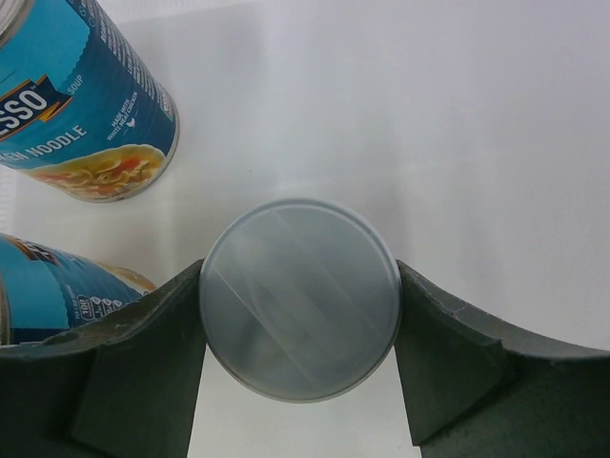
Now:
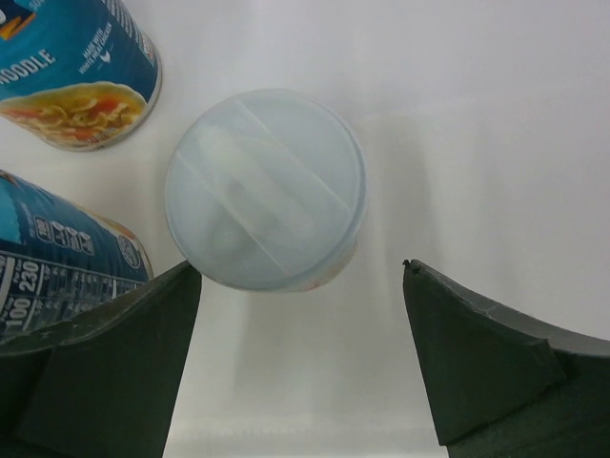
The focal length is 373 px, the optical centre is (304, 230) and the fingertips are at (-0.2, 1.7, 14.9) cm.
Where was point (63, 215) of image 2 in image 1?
[97, 284]
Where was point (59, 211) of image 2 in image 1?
[93, 280]
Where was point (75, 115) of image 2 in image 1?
[100, 176]
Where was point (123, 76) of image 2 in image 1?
[145, 137]
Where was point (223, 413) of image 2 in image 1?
out of view
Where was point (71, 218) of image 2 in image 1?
[104, 286]
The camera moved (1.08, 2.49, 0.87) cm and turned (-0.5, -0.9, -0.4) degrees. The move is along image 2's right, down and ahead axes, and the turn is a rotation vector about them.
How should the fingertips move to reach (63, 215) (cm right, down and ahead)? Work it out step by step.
Match in image 1: (97, 284)
Lens distortion: small
With the camera's turn undone = (97, 284) rotated by (0.5, 0.9, 0.4) degrees = (104, 279)
Parallax in y = 279 - 215 = 64 px
Pixels from centre = 279 - 230 = 49 px
Depth = (focal length * move down - pixels from centre * move ahead) / parallax = (373 * 2.49 - 49 * 0.87) / 64 = (928.77 - 42.63) / 64 = 886.14 / 64 = 13.8 cm
Right of the camera = (x - centre x) * depth / focal length = (63 - 304) * 13.8 / 373 = -8.9 cm
Down from the camera = (y - centre y) * depth / focal length = (215 - 230) * 13.8 / 373 = -0.6 cm
From the fingertips = (right, down, depth) - fingertips = (-8.9, -0.6, 13.8) - (-0.2, 1.7, 14.9) = (-8.7, -2.3, -1.1) cm
Between the fingers? no
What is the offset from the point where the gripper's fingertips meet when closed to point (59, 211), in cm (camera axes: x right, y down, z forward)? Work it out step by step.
Match in image 1: (93, 280)
Lens distortion: small
With the camera's turn undone = (93, 280) rotated by (0.5, 0.9, 0.4) degrees = (101, 275)
Parallax in y = 275 - 211 = 64 px
Pixels from centre = 275 - 230 = 45 px
Depth = (focal length * move down - pixels from centre * move ahead) / parallax = (373 * 2.49 - 45 * 0.87) / 64 = (928.77 - 39.15) / 64 = 889.62 / 64 = 13.9 cm
Right of the camera ≈ -9.3 cm
Down from the camera ≈ -0.7 cm
From the fingertips = (right, down, depth) - fingertips = (-9.3, -0.7, 13.9) - (-0.2, 1.7, 14.9) = (-9.1, -2.4, -1.0) cm
Between the fingers? no
